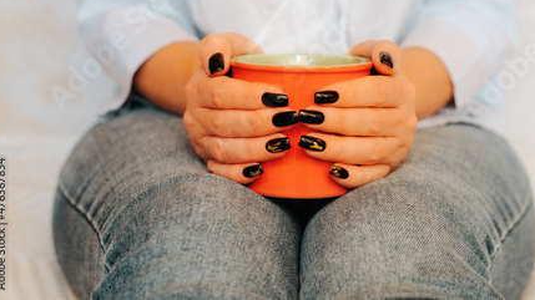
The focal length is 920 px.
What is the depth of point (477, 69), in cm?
81.9
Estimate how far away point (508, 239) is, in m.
0.68
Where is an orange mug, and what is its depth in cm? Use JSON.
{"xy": [301, 97], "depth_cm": 60.1}
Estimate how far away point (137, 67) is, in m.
0.81
